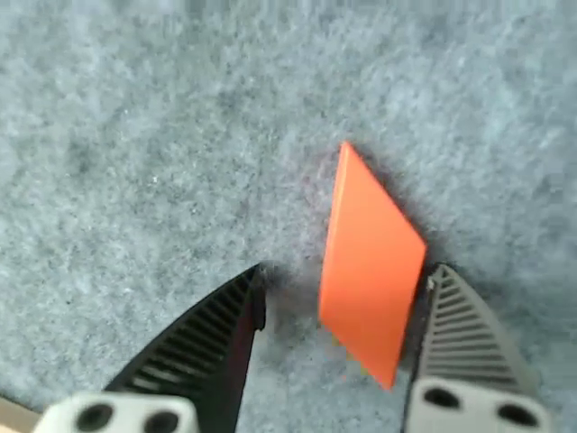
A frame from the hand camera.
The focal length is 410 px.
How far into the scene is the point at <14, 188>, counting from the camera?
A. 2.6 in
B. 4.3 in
B
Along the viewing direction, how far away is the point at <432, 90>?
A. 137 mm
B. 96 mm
B
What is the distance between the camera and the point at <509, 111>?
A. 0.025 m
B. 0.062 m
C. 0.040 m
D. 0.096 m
D
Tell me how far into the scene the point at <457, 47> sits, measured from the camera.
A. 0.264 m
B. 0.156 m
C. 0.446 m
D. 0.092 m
D
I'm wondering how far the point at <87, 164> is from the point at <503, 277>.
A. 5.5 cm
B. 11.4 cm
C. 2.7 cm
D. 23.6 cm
B
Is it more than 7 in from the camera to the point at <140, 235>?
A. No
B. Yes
A
